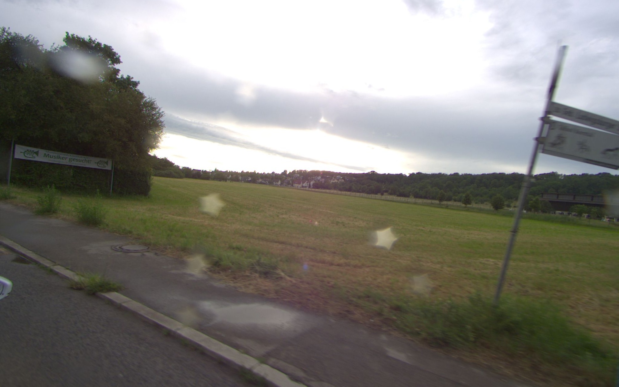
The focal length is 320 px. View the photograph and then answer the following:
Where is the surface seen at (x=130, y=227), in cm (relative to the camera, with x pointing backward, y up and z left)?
(-786, -61, 446)

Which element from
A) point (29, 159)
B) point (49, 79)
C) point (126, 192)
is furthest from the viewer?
point (126, 192)

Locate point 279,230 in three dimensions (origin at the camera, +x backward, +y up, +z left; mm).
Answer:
(-11295, -973, 1129)

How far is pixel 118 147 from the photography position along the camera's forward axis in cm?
2154

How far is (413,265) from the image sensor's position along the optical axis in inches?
310

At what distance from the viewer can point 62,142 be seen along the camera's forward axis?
18446mm

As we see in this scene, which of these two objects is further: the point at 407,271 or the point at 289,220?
the point at 289,220

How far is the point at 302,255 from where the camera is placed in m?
7.48

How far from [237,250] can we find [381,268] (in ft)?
10.9

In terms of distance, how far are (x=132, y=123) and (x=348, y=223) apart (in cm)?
1527

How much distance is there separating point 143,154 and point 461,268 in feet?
72.2

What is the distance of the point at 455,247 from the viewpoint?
39.0ft

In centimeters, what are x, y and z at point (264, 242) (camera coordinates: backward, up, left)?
(-895, -108, 131)

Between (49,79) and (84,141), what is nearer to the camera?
(49,79)

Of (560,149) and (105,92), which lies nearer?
(560,149)

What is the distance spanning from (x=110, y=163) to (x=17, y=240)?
54.2ft

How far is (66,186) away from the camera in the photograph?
62.7 ft

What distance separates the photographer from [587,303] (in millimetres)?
6050

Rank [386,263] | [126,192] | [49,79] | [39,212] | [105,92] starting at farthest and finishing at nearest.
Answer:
[126,192] > [105,92] > [49,79] > [39,212] > [386,263]

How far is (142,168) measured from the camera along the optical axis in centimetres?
2361

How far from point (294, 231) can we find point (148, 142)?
1473 centimetres

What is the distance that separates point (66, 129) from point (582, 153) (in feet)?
70.5

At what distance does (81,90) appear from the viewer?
61.9 ft
